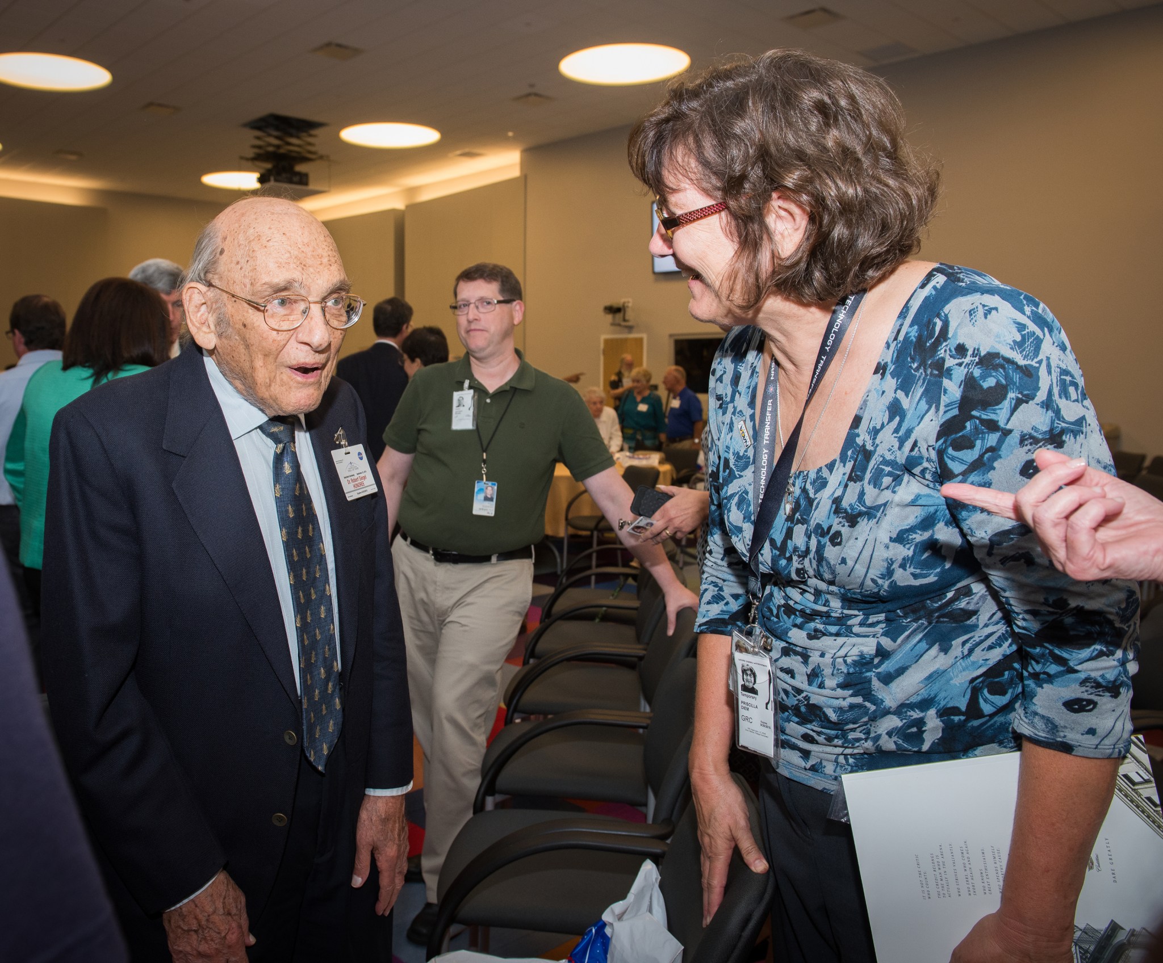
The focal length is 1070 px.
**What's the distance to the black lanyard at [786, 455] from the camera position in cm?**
109.6

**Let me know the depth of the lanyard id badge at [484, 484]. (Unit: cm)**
223.5

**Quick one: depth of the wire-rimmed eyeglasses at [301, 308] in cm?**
121.3

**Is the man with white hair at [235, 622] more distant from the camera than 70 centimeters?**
yes

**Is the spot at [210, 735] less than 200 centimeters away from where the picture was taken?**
yes

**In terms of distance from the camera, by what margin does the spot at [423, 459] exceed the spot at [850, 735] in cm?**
126.9

